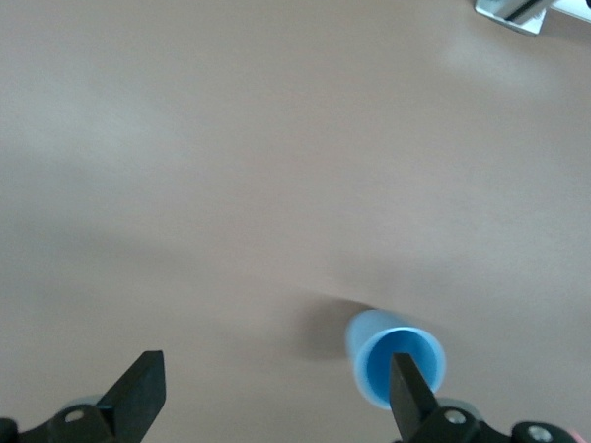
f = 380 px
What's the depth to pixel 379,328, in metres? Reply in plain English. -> Pixel 379,328 sits 0.344 m from the camera.
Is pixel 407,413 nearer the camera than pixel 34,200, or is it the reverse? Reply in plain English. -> In the depth comparison of pixel 407,413 and pixel 34,200, the closer one is pixel 407,413.
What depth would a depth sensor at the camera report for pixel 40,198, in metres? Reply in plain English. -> The picture puts pixel 40,198 at a depth of 0.407 m.
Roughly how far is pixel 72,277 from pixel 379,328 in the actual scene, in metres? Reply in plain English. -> The straight-line distance between pixel 72,277 and pixel 379,328 is 0.327 m.
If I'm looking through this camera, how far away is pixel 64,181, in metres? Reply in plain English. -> The depth at pixel 64,181 is 0.408 m.
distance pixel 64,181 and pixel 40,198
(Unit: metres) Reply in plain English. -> The straight-line distance between pixel 64,181 and pixel 40,198 is 0.031 m.
